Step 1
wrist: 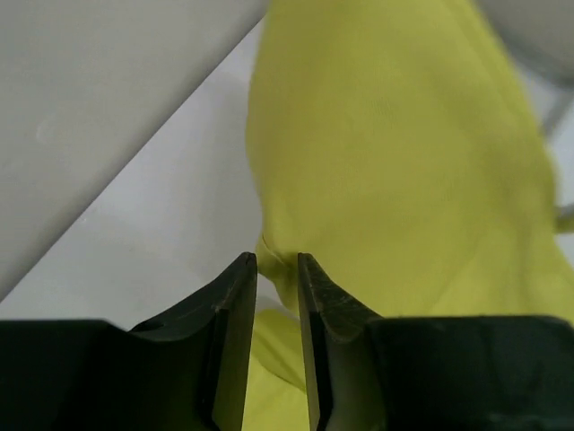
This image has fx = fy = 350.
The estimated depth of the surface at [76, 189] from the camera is 0.388m.
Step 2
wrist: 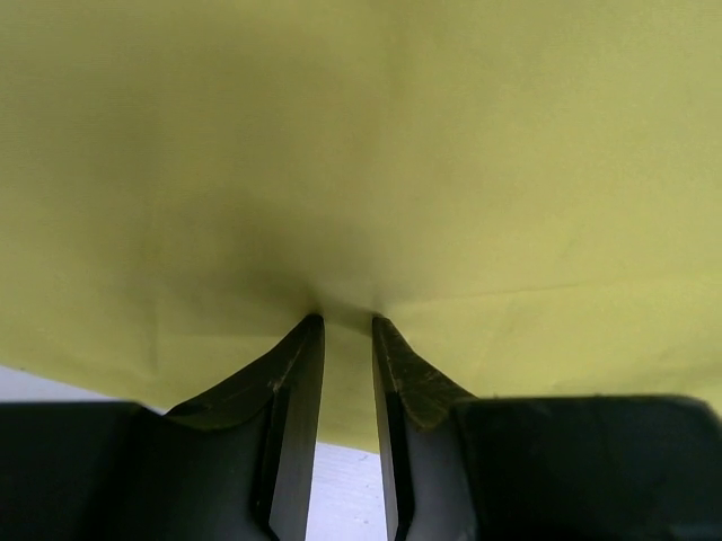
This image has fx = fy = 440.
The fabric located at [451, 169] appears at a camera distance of 0.118m.
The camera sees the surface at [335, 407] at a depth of 0.166m.
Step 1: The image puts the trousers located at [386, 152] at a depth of 0.273m.
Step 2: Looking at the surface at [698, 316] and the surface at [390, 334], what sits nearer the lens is the surface at [390, 334].
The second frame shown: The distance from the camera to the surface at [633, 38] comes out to 0.102m.
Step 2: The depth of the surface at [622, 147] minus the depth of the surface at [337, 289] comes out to -0.026m.
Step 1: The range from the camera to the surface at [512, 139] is 0.321m.
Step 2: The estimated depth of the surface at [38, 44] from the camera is 0.111m.
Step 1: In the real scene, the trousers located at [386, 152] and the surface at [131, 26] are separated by 0.247m, point to point.
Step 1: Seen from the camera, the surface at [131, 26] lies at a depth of 0.306m.
